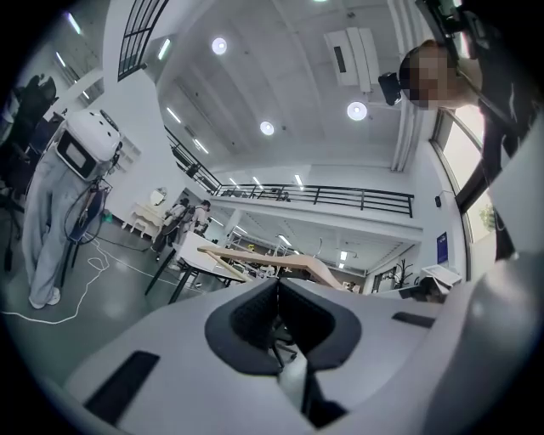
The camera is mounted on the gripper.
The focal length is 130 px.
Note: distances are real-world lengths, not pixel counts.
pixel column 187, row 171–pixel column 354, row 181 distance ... 22 ft
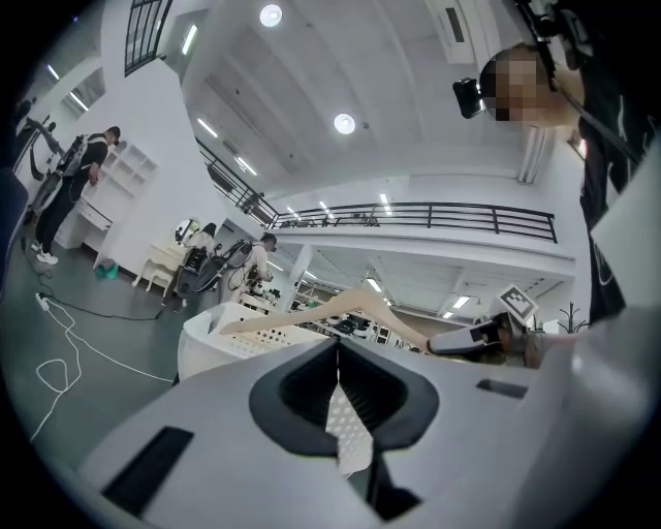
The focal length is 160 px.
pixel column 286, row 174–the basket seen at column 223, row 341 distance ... 25 ft
